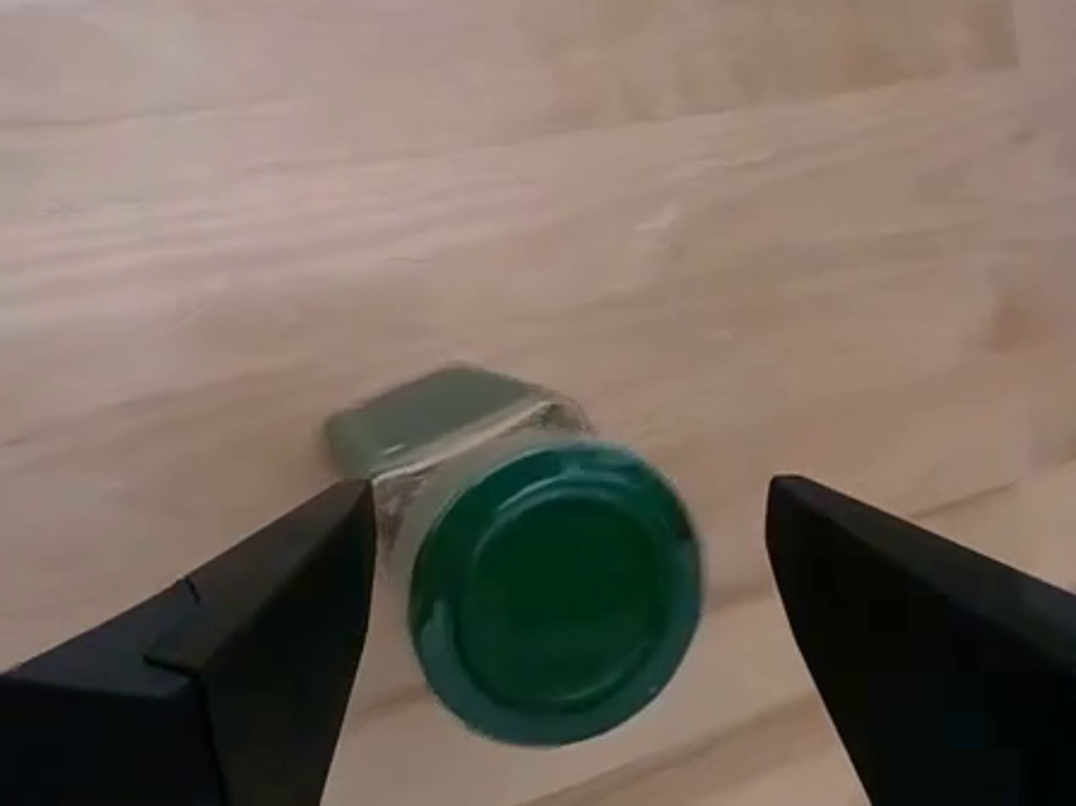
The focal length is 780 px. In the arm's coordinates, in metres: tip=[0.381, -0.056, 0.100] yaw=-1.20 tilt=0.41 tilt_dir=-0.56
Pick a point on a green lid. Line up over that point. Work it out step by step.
Green lid: pixel (557, 588)
Going straight down, the gripper lands at: (562, 516)
Gap right in the picture ≈ -0.002 m
Gap up in the picture ≈ -0.009 m
Picture right, in the arm's axes = (cos(yaw), sin(yaw)) = (cos(-1.20), sin(-1.20)) = (0.362, -0.932)
Picture up, in the arm's axes = (-sin(yaw), cos(yaw)) = (0.932, 0.362)
Move = gap right * picture right + gap up * picture up = -0.002 * (0.362, -0.932) + (-0.009) * (0.932, 0.362) = (-0.009, -0.001) m
New position = tip + move = (0.381, -0.056) + (-0.009, -0.001) = (0.372, -0.057) m
Length of the move = sqrt((-0.009)^2 + (-0.001)^2) = 0.009 m
Lined up already (within 0.02 m)? 0.009 < 0.02, so yes
